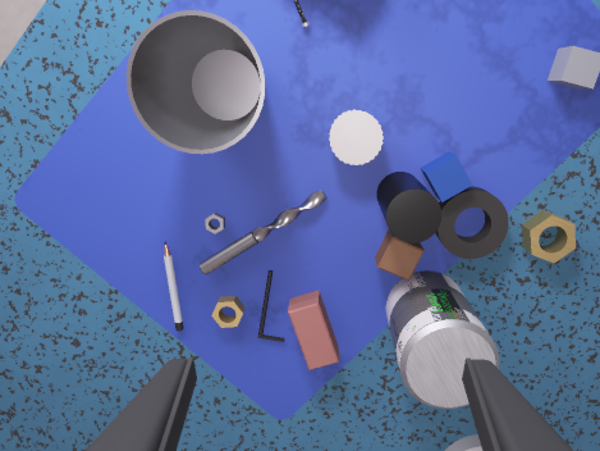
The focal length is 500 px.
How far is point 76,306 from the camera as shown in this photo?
1.628ft

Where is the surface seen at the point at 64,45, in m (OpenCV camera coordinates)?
(-0.198, -0.152, 0.433)

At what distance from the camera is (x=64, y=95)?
44.4cm

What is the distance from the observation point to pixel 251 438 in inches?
20.63

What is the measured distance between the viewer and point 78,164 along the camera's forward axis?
0.459 metres

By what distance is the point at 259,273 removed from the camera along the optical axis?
476 mm

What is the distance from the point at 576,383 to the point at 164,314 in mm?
409

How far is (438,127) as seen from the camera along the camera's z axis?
1.410 ft

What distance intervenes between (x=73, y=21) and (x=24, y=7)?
88.8 cm

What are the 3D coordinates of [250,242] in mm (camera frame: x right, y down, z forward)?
(-44, 15, 455)

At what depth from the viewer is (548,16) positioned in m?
0.400

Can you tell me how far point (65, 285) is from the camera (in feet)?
1.611
